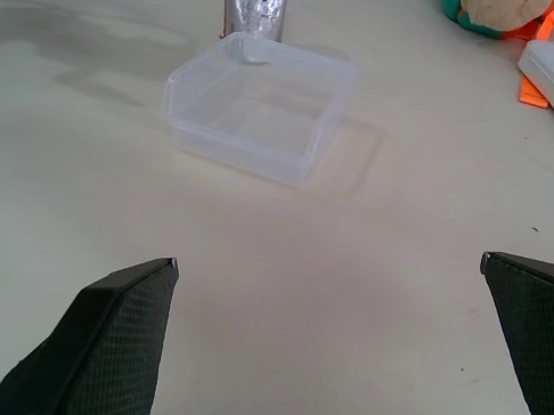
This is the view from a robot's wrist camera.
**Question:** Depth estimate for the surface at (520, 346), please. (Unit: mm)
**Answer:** Roughly 83 millimetres from the viewpoint.

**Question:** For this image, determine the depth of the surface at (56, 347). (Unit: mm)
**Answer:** Approximately 64 millimetres.

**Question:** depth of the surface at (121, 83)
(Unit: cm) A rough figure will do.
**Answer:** Estimated at 35 centimetres.

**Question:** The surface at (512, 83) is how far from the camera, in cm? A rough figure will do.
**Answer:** Close to 45 centimetres.

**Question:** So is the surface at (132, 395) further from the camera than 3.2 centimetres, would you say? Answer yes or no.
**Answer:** yes

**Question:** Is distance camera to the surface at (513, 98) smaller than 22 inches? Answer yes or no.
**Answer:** yes

